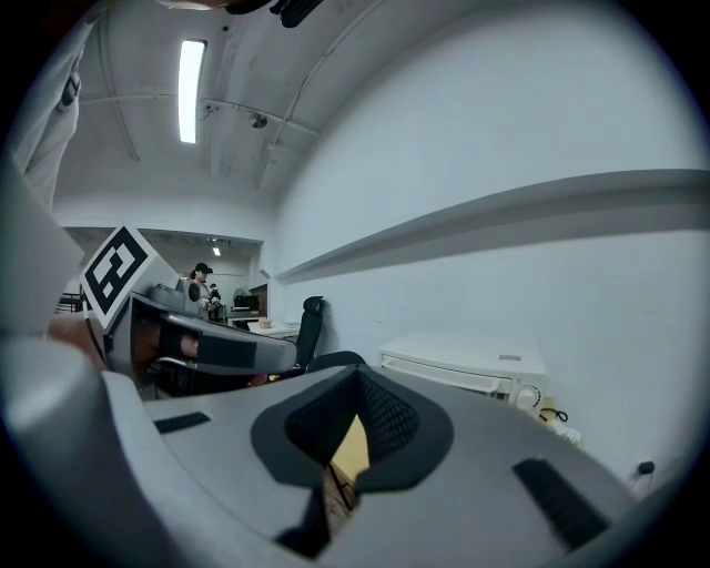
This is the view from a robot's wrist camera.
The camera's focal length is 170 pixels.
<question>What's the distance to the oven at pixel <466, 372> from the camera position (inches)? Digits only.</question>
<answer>11.9</answer>
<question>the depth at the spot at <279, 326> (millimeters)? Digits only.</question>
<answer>1919</answer>
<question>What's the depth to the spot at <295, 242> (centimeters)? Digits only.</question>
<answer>187.9</answer>
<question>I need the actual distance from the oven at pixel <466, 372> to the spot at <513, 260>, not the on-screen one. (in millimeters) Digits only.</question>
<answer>512</answer>
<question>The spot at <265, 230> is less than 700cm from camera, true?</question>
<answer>yes</answer>
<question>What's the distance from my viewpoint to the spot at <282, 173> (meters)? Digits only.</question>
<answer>2.376</answer>
